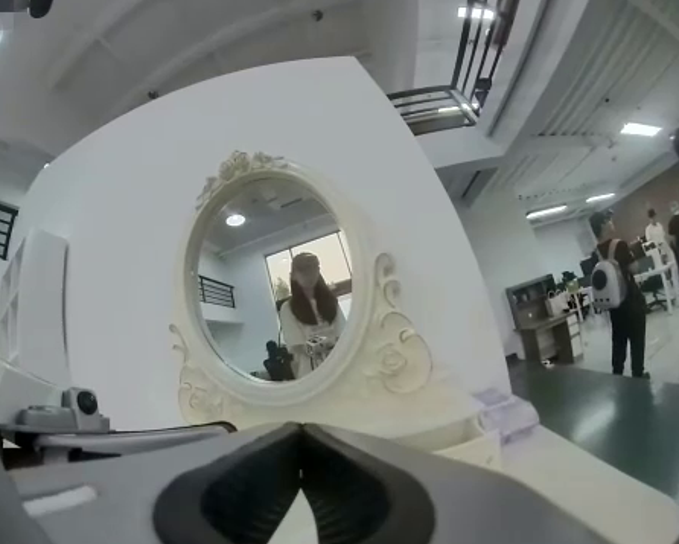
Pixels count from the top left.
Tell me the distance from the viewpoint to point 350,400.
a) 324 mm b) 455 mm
b
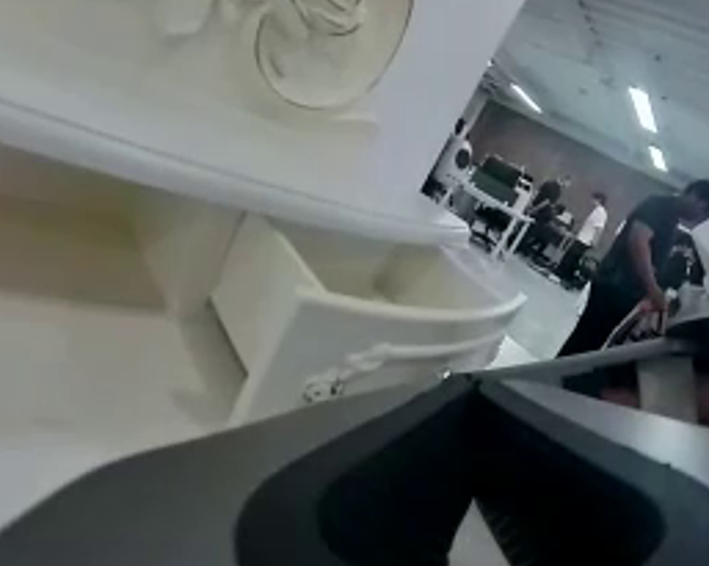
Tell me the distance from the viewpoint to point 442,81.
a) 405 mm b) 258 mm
a
